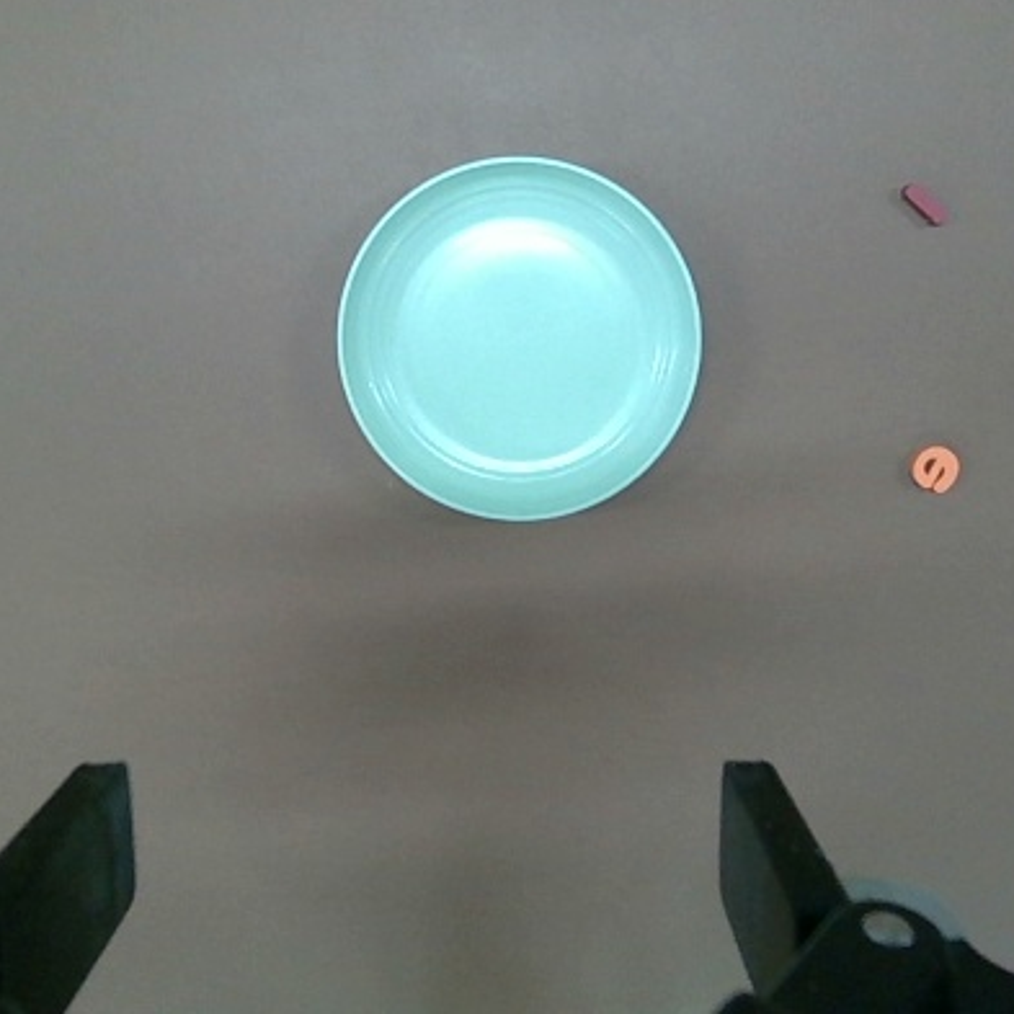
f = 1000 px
the green plate width across: 20 centimetres
